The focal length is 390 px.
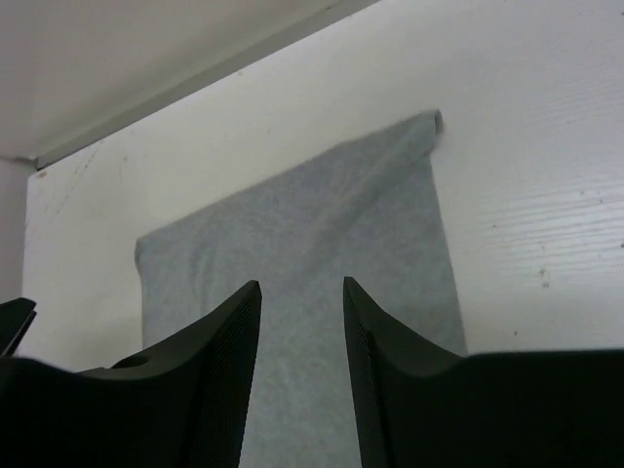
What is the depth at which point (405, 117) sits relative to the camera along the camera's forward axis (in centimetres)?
30.1

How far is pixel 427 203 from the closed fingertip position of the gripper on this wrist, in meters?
0.168

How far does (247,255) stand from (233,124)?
14.1 centimetres

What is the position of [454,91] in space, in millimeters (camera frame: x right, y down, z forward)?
(104, -108, 282)

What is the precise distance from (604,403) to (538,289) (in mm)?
242

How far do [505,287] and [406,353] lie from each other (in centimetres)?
20.3

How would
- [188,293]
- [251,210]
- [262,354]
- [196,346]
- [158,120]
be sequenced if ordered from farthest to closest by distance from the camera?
[158,120], [188,293], [251,210], [262,354], [196,346]

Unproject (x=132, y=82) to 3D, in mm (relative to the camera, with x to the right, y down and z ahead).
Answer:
(-227, -194, 474)

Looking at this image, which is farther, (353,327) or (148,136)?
(148,136)

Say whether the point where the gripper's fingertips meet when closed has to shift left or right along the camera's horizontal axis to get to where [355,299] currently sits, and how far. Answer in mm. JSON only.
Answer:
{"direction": "right", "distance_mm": 18}

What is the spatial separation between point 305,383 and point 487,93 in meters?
0.267

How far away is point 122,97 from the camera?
1.655 feet

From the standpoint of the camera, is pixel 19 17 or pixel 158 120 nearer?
pixel 19 17

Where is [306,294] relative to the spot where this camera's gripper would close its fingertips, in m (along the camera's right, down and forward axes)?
(-0.001, 0.031, 0.185)

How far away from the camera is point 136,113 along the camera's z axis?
50.7 cm

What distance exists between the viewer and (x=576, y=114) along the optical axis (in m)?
0.238

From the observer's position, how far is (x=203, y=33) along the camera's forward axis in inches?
15.59

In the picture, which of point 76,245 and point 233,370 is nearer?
point 233,370

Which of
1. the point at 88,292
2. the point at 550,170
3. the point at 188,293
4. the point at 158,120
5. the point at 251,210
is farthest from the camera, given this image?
the point at 88,292

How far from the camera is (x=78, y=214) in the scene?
0.565 metres

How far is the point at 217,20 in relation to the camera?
1.245 feet

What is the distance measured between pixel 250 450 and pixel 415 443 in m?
0.347

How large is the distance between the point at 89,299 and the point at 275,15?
0.436 metres

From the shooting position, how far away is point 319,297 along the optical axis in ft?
1.072

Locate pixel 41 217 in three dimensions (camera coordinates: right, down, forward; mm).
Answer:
(-455, -33, 633)

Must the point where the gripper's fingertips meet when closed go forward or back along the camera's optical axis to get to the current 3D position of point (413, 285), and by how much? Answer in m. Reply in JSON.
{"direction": "forward", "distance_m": 0.134}

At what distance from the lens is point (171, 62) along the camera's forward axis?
0.440 metres
